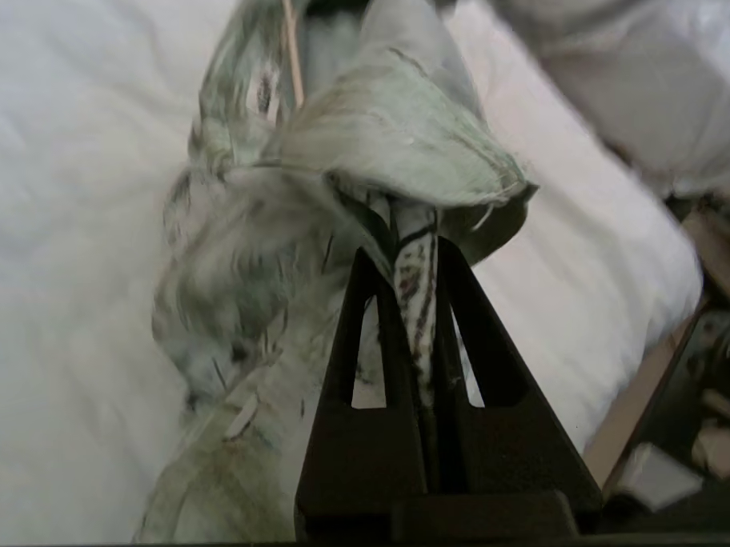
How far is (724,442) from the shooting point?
50.4cm

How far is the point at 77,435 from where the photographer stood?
13.21 inches

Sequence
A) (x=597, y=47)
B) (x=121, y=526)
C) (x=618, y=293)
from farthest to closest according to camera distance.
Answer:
(x=597, y=47), (x=618, y=293), (x=121, y=526)

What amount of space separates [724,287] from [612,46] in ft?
3.08

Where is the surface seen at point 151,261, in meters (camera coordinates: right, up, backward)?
(-0.170, 0.009, -0.411)

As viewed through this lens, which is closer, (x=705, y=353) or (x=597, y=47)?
(x=705, y=353)

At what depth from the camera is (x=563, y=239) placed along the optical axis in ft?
1.82

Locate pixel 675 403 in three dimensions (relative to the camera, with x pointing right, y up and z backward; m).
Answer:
(0.308, -0.129, -0.515)

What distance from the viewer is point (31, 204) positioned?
0.38 m

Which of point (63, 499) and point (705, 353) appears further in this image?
point (705, 353)

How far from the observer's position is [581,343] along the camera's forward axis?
52.0 cm

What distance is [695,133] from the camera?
1.03 metres

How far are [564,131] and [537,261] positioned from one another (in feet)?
0.66

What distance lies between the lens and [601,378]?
0.51 meters

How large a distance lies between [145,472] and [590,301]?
0.44 m

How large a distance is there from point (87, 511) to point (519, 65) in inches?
25.64

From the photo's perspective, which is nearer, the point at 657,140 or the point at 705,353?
the point at 705,353

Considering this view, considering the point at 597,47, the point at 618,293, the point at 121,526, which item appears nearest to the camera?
the point at 121,526

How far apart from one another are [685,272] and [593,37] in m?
0.63

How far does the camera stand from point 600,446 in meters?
0.51

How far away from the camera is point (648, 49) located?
0.98m

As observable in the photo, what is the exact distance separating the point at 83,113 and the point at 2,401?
0.23m

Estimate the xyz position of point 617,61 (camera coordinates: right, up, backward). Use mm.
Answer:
(501, 421, -1031)
